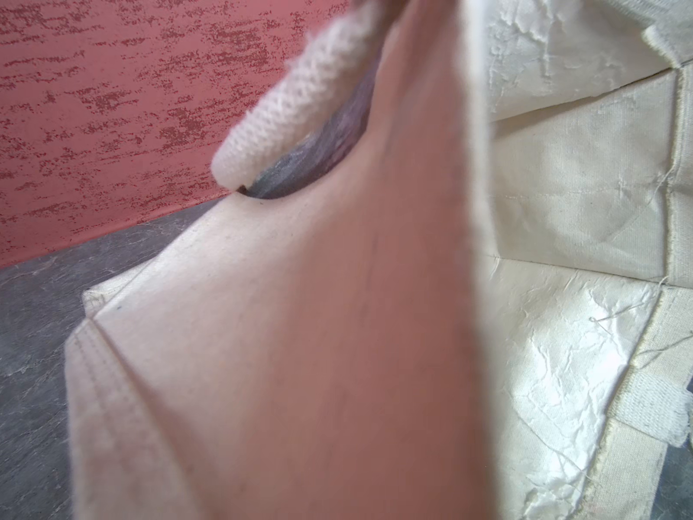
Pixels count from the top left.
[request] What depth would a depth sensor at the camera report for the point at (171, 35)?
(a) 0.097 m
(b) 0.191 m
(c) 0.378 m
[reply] (c)
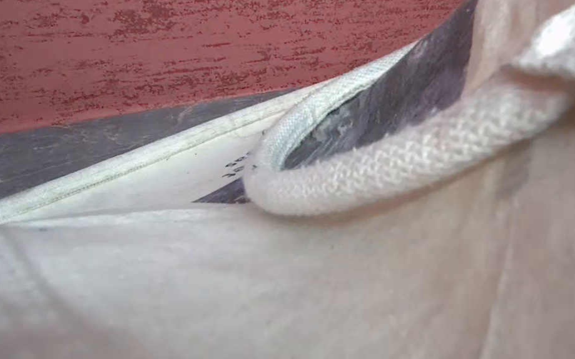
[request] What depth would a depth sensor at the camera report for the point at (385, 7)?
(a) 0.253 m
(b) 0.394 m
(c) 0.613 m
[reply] (c)
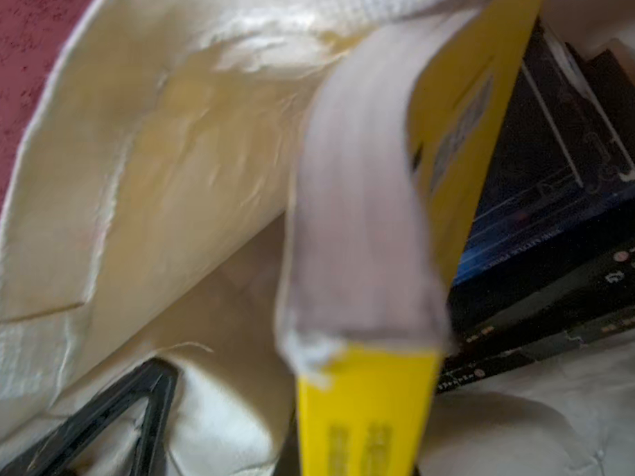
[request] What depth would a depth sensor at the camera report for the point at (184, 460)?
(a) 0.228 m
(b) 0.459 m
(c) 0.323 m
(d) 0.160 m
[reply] (a)
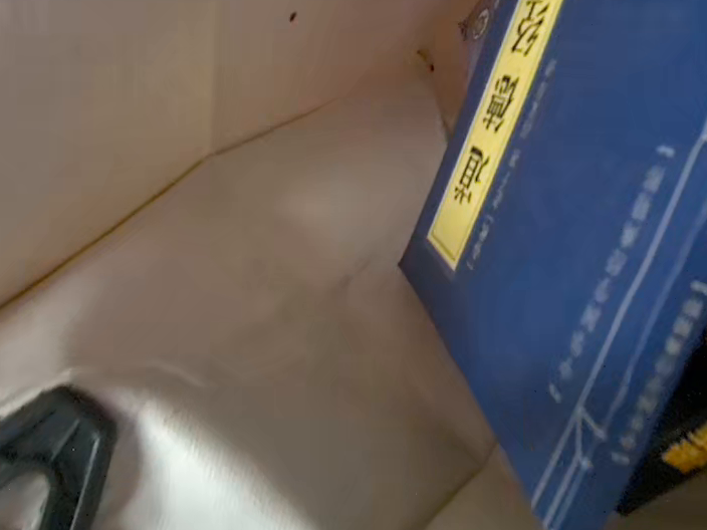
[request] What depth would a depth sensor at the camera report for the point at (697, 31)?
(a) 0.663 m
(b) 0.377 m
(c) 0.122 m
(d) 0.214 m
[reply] (c)
